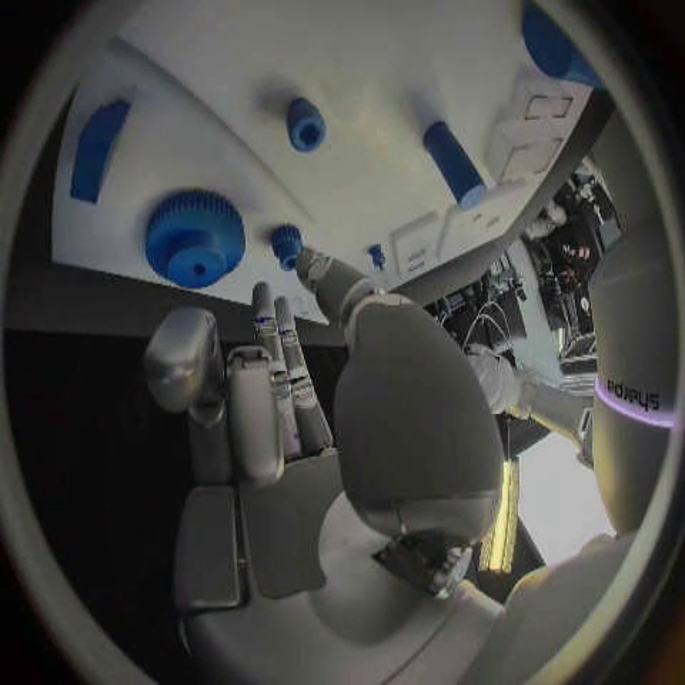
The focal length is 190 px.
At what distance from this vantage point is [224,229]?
86mm

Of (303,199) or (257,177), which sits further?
(303,199)

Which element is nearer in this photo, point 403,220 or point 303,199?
point 303,199

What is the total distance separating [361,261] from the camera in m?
0.212

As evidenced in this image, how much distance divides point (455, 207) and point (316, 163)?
0.521 ft

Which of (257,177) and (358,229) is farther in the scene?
(358,229)

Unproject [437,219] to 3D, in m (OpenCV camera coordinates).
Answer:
(0.104, -0.103, 0.169)

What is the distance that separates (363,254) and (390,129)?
129mm

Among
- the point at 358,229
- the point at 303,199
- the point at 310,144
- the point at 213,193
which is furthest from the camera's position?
the point at 358,229

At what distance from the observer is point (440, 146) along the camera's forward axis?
7.1 cm

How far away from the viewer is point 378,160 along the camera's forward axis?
0.290 ft

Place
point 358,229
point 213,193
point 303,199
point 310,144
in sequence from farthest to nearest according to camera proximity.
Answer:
point 358,229
point 303,199
point 213,193
point 310,144

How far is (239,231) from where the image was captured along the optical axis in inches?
3.74

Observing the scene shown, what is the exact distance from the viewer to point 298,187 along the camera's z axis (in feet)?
0.308

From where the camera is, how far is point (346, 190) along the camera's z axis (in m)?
0.107

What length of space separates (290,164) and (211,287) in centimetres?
11.4

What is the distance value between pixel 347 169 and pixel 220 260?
0.082 metres

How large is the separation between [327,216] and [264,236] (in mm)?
46

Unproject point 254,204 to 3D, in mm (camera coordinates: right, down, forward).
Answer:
(-49, -65, 97)

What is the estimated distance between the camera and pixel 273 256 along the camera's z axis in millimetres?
148

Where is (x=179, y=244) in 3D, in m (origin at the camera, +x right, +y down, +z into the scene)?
(-0.080, -0.040, 0.073)

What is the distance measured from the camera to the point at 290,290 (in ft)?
0.687

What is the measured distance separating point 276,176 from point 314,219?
0.046 m
